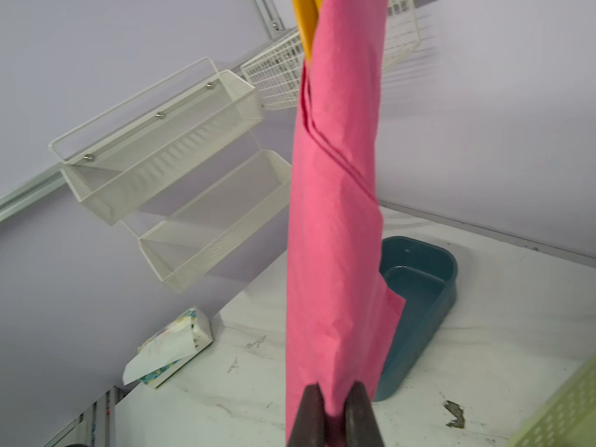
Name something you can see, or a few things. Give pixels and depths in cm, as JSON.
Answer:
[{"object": "white floral packet", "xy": [169, 348], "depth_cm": 61.4}]

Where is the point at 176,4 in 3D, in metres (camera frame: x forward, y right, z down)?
(0.601, -0.227, -0.390)

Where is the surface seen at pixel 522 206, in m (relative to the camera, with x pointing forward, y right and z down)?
(0.437, 0.363, -0.026)

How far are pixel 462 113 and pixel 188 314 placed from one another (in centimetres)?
64.0

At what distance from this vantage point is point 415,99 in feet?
1.61

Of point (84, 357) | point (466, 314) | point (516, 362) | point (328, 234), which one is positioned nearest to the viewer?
point (328, 234)

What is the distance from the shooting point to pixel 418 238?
57.3 centimetres

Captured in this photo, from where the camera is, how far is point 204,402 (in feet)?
1.79

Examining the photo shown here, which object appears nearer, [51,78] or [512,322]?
[512,322]

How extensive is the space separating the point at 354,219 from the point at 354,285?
0.053 feet

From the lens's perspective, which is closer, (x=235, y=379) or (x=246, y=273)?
(x=235, y=379)

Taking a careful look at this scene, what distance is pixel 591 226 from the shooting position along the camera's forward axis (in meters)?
0.37

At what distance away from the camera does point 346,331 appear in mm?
75

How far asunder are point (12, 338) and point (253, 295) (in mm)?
438

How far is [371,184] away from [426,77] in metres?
0.47

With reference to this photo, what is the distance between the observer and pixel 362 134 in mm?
73

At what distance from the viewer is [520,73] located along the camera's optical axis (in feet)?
1.11

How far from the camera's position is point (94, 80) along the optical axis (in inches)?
22.52
